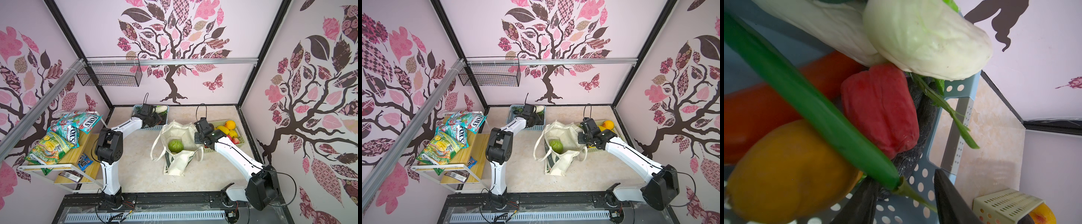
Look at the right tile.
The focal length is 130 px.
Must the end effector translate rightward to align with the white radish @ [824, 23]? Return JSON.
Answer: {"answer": false}
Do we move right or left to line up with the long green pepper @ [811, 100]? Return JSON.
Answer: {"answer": "left"}
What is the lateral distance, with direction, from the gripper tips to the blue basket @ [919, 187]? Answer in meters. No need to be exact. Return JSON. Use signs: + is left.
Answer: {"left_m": -0.02}
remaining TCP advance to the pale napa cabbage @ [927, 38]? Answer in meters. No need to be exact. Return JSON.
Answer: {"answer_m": 0.02}
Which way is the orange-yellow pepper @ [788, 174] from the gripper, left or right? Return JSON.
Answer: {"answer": "left"}
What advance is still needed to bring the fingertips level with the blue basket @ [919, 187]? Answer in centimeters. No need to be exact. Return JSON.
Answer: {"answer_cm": 3}
